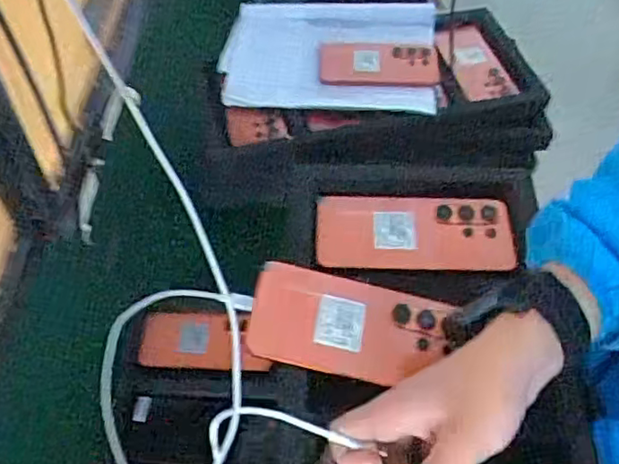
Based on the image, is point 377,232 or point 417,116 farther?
point 417,116

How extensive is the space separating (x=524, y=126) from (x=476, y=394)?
1.829ft

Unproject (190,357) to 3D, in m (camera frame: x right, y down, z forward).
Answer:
(-0.152, 0.161, 0.773)

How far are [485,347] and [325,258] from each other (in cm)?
19.3

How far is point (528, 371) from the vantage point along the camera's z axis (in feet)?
1.131

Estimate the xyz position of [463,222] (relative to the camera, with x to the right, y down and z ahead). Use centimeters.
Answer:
(13.4, -0.8, 53.4)

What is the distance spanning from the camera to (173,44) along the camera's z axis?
0.981 metres

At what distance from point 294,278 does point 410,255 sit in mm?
113

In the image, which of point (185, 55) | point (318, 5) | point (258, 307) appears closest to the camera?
point (258, 307)

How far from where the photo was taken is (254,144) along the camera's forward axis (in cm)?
78.1

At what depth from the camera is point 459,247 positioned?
1.719 ft

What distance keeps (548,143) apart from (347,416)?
586mm

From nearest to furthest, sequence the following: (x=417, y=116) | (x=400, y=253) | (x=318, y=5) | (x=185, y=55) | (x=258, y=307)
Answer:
1. (x=258, y=307)
2. (x=400, y=253)
3. (x=417, y=116)
4. (x=318, y=5)
5. (x=185, y=55)

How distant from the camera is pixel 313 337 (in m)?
0.455

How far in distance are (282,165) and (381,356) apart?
0.398 metres

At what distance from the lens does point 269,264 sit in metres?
0.472

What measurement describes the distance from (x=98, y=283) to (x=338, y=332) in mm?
195

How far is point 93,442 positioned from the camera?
1.624ft

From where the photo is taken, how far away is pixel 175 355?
77.1 centimetres

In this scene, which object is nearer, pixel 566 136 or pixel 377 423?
pixel 377 423

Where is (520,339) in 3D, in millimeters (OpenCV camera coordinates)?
(119, 61, 348)

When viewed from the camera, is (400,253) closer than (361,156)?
Yes

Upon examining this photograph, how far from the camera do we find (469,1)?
6.354 ft
